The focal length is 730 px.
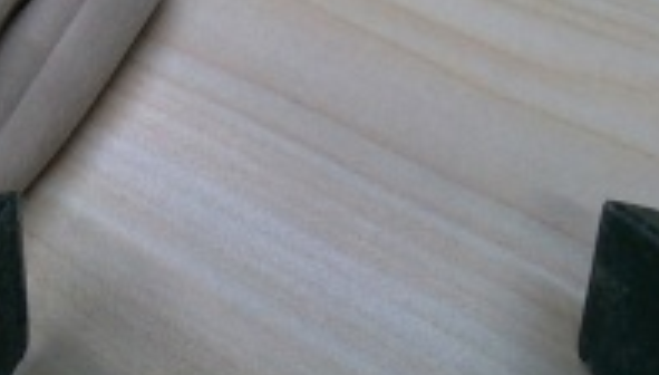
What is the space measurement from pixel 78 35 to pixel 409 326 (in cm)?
7.2

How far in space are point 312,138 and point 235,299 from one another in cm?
3.1

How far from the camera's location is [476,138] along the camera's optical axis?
0.414 ft

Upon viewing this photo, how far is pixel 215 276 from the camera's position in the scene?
0.111 m

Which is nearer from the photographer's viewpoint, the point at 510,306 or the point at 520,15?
the point at 510,306

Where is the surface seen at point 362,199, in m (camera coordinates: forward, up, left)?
(0.119, -0.002, -0.005)

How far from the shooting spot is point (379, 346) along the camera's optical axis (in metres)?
0.109

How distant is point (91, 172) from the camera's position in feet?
0.384

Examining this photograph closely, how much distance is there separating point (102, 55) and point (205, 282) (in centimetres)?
4.4

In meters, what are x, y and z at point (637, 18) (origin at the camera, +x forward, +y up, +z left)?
(0.140, 0.031, -0.055)

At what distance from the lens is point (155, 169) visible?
0.389ft

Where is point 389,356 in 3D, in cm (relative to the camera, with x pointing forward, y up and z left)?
(10.8, -2.5, -0.8)

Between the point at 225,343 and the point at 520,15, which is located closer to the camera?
the point at 225,343

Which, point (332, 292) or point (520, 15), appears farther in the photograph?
point (520, 15)

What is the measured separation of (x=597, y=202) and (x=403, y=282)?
0.114 feet

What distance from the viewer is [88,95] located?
0.390 feet

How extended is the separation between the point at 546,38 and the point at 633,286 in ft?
0.211

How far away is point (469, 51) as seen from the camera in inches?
5.28

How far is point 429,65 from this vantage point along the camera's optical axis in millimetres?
132

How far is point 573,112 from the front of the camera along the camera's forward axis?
130 millimetres

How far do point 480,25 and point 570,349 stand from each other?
60 mm
